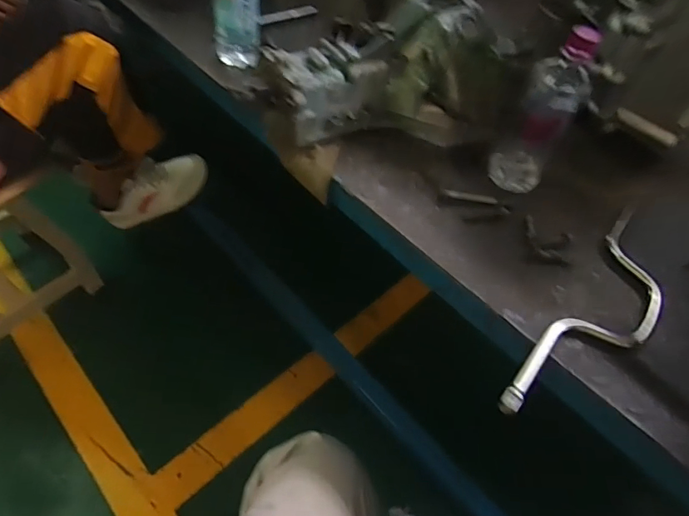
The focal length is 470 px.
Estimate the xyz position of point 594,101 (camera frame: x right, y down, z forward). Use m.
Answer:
(0.346, -0.216, 0.646)

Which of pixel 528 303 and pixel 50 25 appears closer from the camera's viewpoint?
pixel 528 303

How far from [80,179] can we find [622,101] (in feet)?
3.77

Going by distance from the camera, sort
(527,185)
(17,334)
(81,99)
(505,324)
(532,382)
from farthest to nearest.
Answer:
(17,334) > (81,99) > (527,185) > (505,324) > (532,382)

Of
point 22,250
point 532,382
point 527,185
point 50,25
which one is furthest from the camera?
point 22,250

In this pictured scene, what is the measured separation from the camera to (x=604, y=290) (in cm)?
56.2

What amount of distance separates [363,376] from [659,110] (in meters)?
0.69

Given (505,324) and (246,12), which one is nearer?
(505,324)

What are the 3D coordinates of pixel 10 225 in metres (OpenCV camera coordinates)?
(-0.950, -0.091, 1.328)

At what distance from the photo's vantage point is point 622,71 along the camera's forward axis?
601mm

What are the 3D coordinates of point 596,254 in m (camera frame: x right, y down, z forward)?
(0.313, -0.005, 0.581)

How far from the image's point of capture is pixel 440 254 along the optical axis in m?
0.54

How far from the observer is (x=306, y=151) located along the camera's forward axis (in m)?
0.61

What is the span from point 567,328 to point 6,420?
1146 millimetres

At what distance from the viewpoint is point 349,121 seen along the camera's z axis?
2.084 ft

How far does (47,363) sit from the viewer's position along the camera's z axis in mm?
1119

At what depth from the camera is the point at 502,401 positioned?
1.384 ft

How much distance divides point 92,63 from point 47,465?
0.81 meters

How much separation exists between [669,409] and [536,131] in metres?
0.34

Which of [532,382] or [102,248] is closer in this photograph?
[532,382]

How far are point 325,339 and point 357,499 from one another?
500 mm

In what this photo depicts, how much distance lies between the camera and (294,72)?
0.58 meters

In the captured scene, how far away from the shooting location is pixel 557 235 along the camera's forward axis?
1.939 ft
